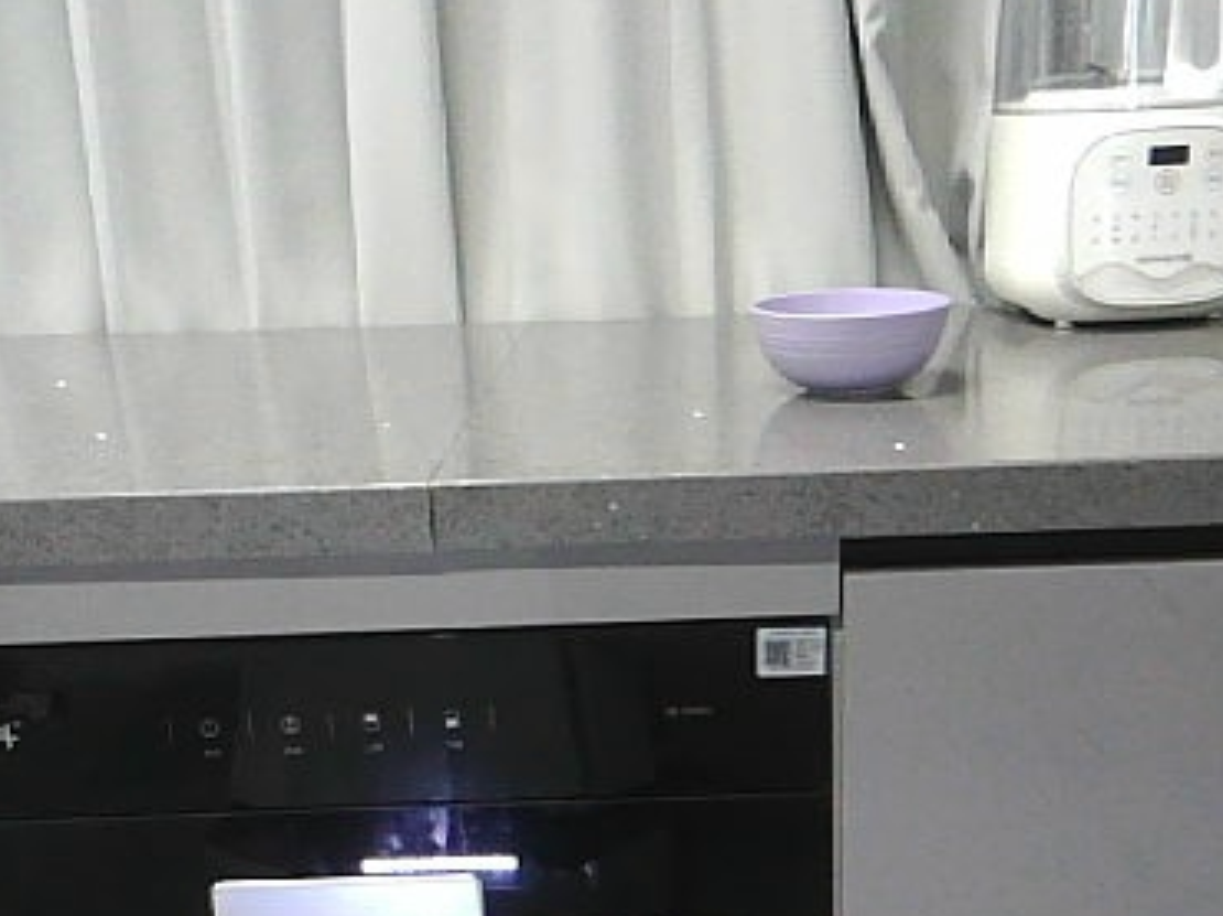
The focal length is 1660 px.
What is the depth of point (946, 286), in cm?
150.9
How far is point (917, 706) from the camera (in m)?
0.963
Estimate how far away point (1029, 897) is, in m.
1.004
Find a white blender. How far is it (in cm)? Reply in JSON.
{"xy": [1128, 110], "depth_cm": 126.8}
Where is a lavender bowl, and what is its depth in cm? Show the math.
Location: (841, 342)
Opposite edges: (761, 342), (937, 342)
Size in pixels = 937 − 761 = 176 px
Actual size ≈ 11.3 cm
Distance from the camera = focal length × actual size ÷ size in pixels = 1660 × 11.3 ÷ 176 = 106.6 cm
